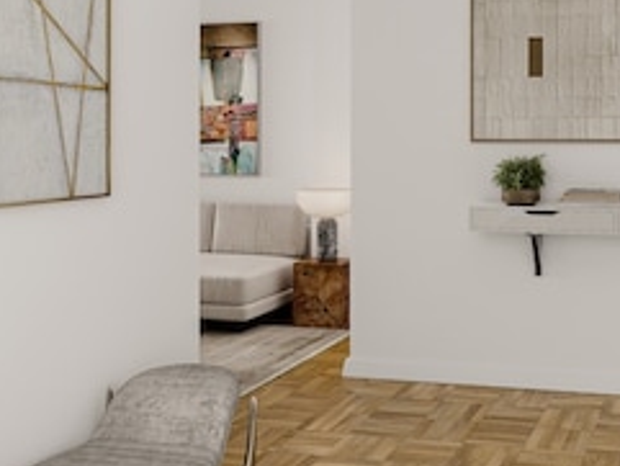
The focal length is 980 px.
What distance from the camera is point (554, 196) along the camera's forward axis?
4699 millimetres

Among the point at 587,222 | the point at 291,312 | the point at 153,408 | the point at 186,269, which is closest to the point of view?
the point at 153,408

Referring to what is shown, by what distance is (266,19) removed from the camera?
274 inches

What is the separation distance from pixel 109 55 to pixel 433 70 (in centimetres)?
232

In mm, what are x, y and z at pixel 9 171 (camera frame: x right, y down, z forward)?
(-721, -160, 2555)

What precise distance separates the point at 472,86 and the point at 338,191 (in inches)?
71.2

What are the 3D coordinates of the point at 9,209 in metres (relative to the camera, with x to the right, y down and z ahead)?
(-0.73, -0.07, 2.61)

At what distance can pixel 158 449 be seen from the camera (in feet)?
8.99

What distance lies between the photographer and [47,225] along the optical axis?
2741 millimetres

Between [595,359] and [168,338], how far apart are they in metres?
2.28

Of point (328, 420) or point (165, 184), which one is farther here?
point (328, 420)

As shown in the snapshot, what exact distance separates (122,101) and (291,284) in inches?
148

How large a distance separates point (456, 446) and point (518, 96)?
5.71ft

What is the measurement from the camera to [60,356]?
9.26 ft

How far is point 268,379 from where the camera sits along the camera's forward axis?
515cm

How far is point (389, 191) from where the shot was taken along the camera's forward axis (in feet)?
16.6

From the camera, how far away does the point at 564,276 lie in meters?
4.70

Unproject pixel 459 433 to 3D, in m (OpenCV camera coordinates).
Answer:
(0.63, 0.83, 4.12)

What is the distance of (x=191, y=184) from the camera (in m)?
3.43

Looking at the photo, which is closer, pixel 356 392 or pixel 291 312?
pixel 356 392

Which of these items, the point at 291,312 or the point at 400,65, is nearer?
the point at 400,65

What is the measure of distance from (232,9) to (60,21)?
176 inches

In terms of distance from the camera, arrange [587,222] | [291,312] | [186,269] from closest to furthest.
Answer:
[186,269]
[587,222]
[291,312]
